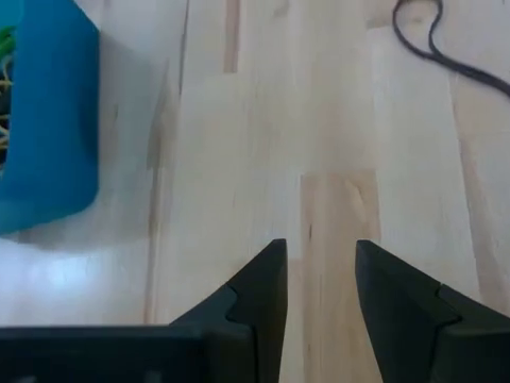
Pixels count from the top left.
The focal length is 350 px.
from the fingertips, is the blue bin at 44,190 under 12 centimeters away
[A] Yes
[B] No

[B]

